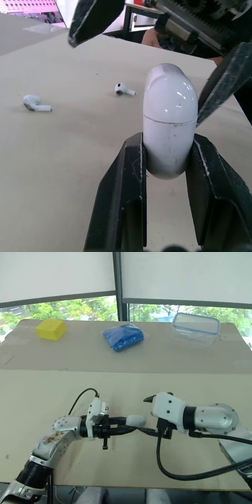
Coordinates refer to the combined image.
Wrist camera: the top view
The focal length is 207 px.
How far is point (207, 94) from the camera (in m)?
0.098
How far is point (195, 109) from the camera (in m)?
0.076
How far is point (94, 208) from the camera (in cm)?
6.0
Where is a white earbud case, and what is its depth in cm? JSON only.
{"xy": [169, 118], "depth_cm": 7.2}
